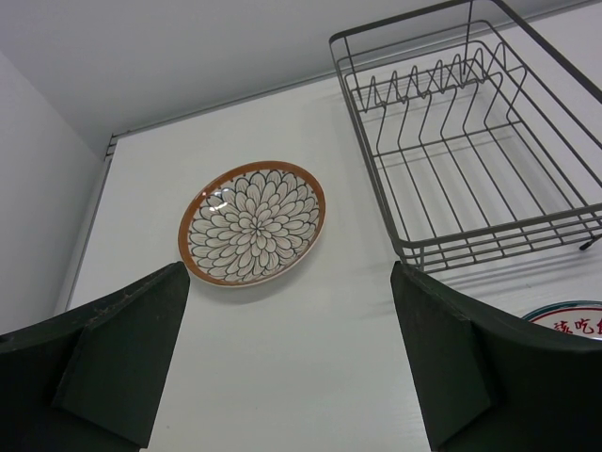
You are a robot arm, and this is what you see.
Query: Find the distance between the round petal-patterned plate seen at column 256, row 220 and the camera. Tell me briefly.
Result: It's 0.522 meters away.
Query: I'm about to grab the round petal-patterned plate seen at column 256, row 220. How wide is it? Tell me briefly.
Result: 0.203 meters
